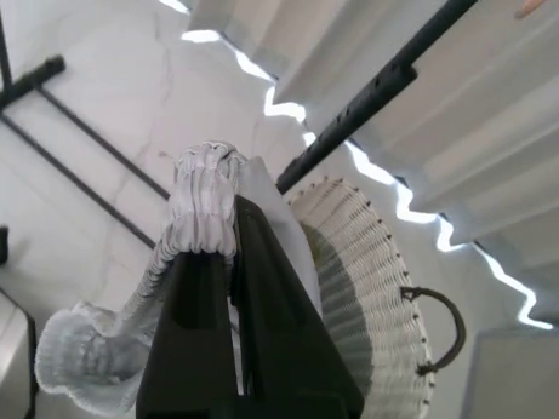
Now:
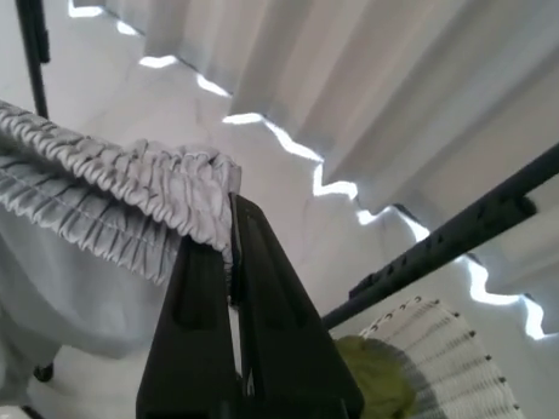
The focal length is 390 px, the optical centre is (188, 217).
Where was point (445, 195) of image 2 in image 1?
[382, 118]
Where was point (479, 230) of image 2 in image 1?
[376, 98]
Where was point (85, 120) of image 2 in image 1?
[40, 25]
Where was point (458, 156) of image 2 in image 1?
hidden
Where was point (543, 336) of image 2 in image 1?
[450, 248]
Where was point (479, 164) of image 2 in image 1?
[412, 87]
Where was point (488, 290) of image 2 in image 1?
[410, 207]
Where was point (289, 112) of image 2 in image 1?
[246, 31]
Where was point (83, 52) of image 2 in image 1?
out of view
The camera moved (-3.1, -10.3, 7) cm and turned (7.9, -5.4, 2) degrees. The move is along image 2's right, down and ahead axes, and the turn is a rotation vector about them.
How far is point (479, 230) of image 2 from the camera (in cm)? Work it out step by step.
Match in image 1: (376, 98)
Lens distortion: too large to triangulate
Depth ~ 39.4 cm
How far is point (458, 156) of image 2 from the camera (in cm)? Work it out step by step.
Match in image 1: hidden, so can't triangulate
Depth ~ 100.8 cm
